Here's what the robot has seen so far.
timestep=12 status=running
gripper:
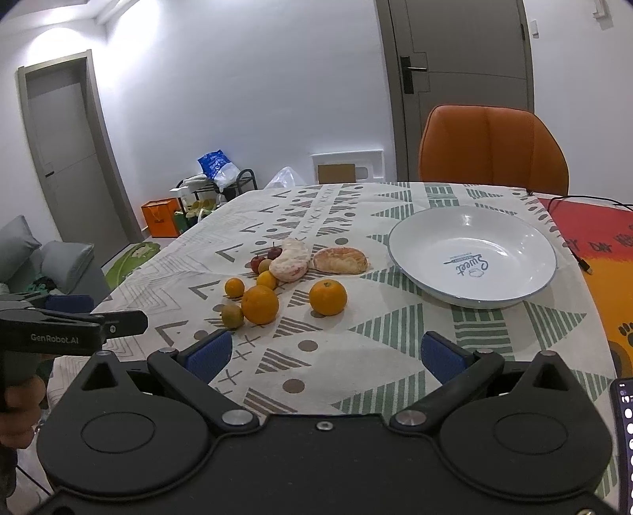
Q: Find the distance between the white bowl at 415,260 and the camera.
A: about 34.7 cm
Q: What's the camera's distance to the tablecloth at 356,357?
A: about 25.4 cm
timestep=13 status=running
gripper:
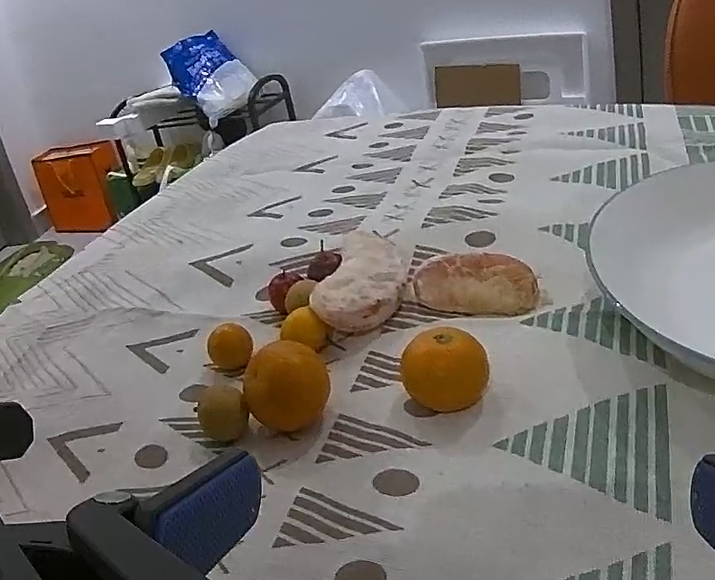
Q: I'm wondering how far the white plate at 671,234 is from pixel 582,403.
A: about 13.1 cm
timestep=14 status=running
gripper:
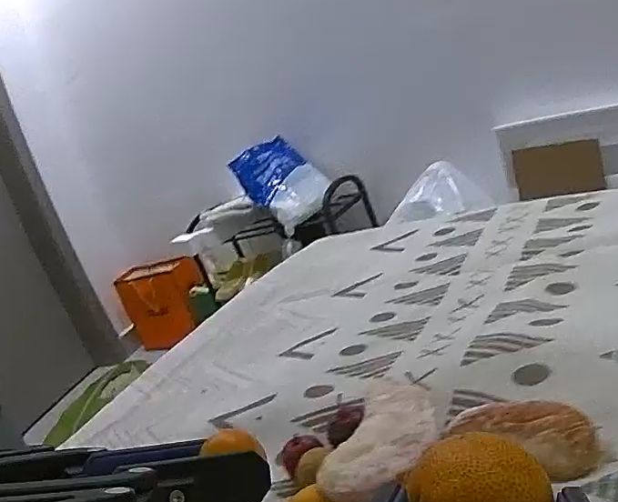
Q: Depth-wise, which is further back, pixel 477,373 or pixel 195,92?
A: pixel 195,92
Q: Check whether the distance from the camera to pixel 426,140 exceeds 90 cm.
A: yep
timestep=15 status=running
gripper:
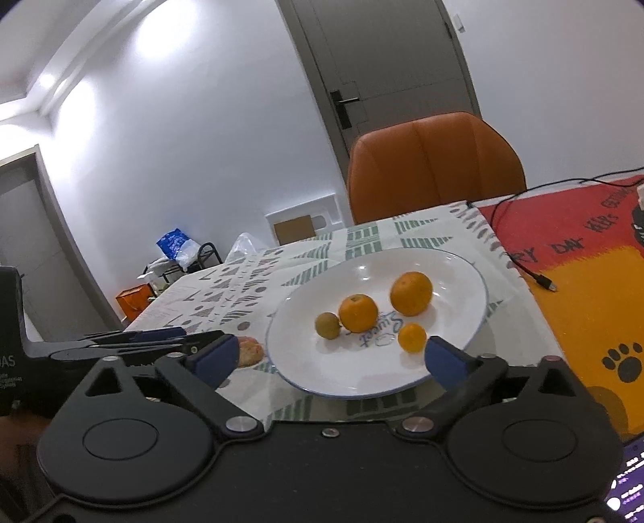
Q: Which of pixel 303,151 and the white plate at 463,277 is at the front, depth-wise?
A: the white plate at 463,277
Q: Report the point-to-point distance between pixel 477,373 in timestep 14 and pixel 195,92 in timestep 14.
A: about 213.2 cm
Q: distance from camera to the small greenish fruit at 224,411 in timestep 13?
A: about 30.6 cm
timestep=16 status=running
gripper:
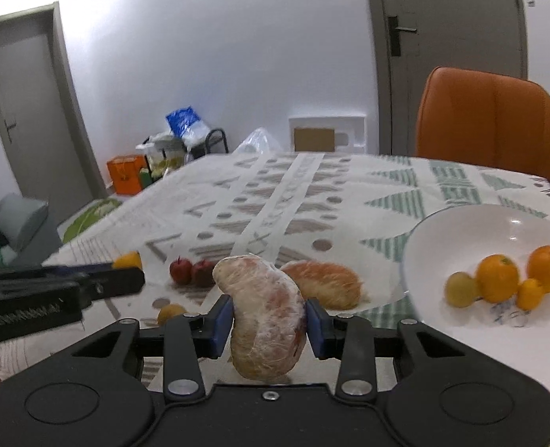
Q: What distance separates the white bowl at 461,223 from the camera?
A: about 23.3 cm
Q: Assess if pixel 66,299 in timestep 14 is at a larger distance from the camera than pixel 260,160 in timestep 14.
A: yep
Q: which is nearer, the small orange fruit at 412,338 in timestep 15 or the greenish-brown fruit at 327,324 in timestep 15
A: the small orange fruit
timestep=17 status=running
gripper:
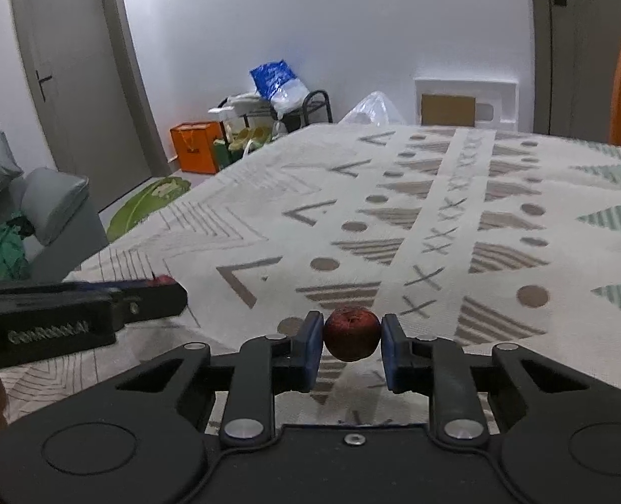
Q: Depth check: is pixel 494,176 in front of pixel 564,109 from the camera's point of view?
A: yep
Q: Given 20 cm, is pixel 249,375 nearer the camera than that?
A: yep
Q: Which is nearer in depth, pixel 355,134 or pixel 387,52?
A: pixel 355,134
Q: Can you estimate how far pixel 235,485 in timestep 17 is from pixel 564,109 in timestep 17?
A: about 166.7 cm
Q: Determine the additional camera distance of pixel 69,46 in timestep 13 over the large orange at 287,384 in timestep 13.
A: about 205.2 cm
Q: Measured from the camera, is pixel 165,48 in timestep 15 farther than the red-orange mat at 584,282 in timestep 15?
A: yep
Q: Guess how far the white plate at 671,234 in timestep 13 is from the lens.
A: about 34.5 cm
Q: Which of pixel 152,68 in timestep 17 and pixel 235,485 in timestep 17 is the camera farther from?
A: pixel 152,68 in timestep 17
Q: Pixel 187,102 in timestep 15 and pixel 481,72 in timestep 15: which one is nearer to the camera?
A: pixel 481,72 in timestep 15
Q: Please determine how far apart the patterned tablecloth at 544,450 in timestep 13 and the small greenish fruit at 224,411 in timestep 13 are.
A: about 14.5 cm
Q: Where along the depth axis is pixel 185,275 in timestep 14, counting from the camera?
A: about 256.5 cm
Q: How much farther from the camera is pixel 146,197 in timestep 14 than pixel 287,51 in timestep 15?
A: 128.5 cm
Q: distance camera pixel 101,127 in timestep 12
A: about 186.8 cm
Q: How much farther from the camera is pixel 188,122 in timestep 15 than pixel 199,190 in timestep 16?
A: 118.5 cm
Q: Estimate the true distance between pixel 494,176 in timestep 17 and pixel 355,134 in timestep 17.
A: about 20.4 cm
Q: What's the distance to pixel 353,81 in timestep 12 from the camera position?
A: about 151.9 cm
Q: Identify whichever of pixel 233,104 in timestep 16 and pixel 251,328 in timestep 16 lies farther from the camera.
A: pixel 233,104 in timestep 16
